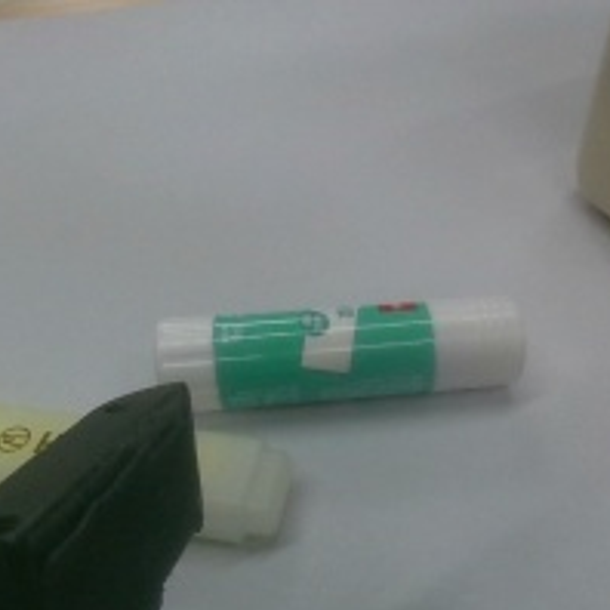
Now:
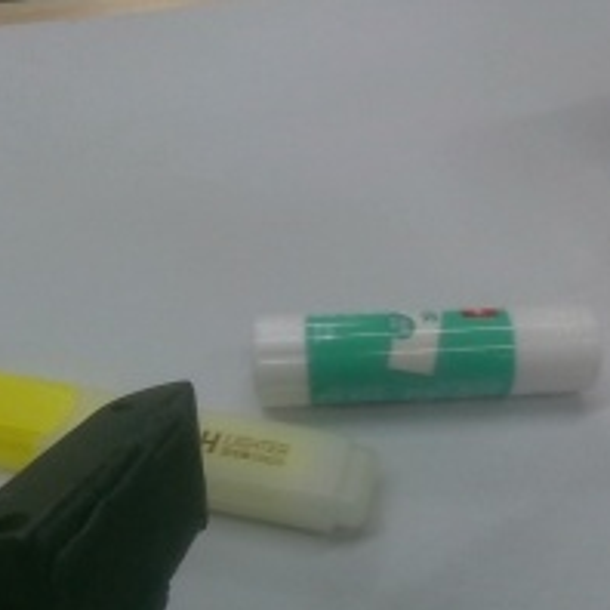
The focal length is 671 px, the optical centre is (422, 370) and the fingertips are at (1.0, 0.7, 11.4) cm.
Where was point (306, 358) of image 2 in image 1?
[214, 360]
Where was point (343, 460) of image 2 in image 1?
[254, 466]
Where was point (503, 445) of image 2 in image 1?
[428, 443]
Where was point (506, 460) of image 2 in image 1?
[431, 459]
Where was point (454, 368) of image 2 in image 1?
[372, 365]
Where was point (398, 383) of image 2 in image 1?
[314, 382]
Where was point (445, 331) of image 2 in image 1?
[361, 328]
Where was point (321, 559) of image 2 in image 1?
[232, 570]
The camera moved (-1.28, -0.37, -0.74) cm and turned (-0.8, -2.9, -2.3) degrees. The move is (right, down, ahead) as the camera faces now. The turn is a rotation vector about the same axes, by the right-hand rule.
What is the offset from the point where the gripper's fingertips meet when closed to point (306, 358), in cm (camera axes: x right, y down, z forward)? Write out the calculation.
Match in image 1: (214, 360)
Lens distortion: small
Corrected for the turn = (214, 360) rotated by (0.8, 2.9, 2.3) degrees = (251, 343)
Parallax in x = 251 - 306 = -55 px
Pixels from centre = 251 - 422 = -171 px
Depth = (focal length × move right - pixels from centre × move ahead) / parallax = (671 × (-1.28) - (-171) × (-0.74)) / (-55) = (-858.88 - 126.54) / (-55) = -985.42 / (-55) = 17.9 cm
Right of the camera = (x - centre x) × depth / focal length = (306 - 422) × 17.9 / 671 = -3.1 cm
Down from the camera = (y - centre y) × depth / focal length = (358 - 370) × 17.9 / 671 = -0.3 cm
From the fingertips = (right, down, depth) - fingertips = (-3.1, -0.3, 17.9) - (1.0, 0.7, 11.4) = (-4.1, -1.0, 6.5) cm
Between the fingers? no
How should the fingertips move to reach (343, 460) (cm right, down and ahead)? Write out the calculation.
Match in image 1: (254, 466)
Lens distortion: small
Corrected for the turn = (254, 466) rotated by (0.8, 2.9, 2.3) degrees = (286, 449)
Parallax in x = 286 - 343 = -57 px
Pixels from centre = 286 - 422 = -136 px
Depth = (focal length × move right - pixels from centre × move ahead) / parallax = (671 × (-1.28) - (-136) × (-0.74)) / (-57) = (-858.88 - 100.64) / (-57) = -959.52 / (-57) = 16.8 cm
Right of the camera = (x - centre x) × depth / focal length = (343 - 422) × 16.8 / 671 = -2.0 cm
Down from the camera = (y - centre y) × depth / focal length = (460 - 370) × 16.8 / 671 = 2.3 cm
From the fingertips = (right, down, depth) - fingertips = (-2.0, 2.3, 16.8) - (1.0, 0.7, 11.4) = (-3.0, 1.6, 5.4) cm
Between the fingers? no
